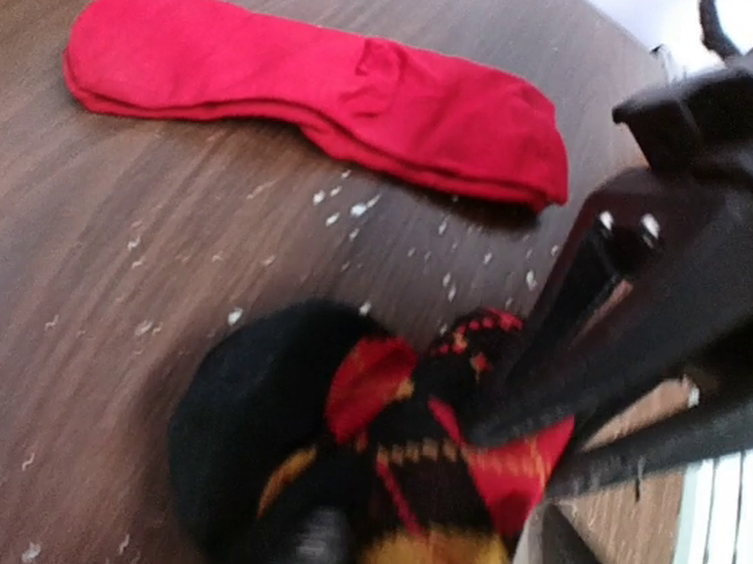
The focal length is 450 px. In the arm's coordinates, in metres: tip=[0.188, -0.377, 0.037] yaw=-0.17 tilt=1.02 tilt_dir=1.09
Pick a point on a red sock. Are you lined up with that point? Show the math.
Red sock: pixel (447, 124)
Where the gripper would land if it went straight down: (439, 526)
Gap right in the picture ≈ 0.012 m
Gap up in the picture ≈ 0.158 m
Picture right, in the arm's axes = (cos(yaw), sin(yaw)) = (cos(-0.17), sin(-0.17)) = (0.986, -0.169)
Picture up, in the arm's axes = (-sin(yaw), cos(yaw)) = (0.169, 0.986)
Move = gap right × picture right + gap up × picture up = 0.012 × (0.986, -0.169) + 0.158 × (0.169, 0.986) = (0.039, 0.154) m
New position = tip + move = (0.188, -0.377) + (0.039, 0.154) = (0.227, -0.223) m
Length of the move = √(0.039² + 0.154²) = 0.159 m
Lined up (within 0.02 m)? 0.159 ≥ 0.02, so no
